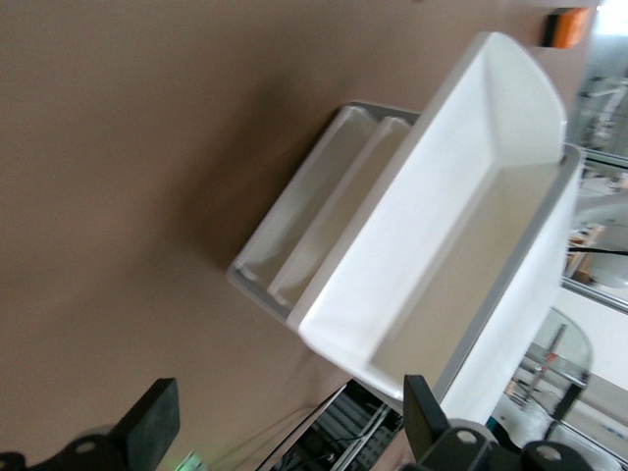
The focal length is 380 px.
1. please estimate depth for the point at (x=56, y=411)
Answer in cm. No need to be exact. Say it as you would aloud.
thirty-seven centimetres
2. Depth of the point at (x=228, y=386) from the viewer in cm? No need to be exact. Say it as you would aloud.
fifty-six centimetres
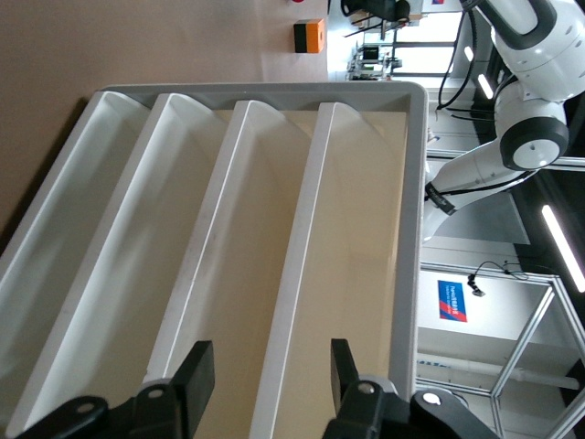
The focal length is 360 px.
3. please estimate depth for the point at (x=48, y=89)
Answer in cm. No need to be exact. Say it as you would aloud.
twenty-eight centimetres
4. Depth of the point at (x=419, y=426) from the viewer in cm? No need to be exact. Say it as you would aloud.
ten centimetres
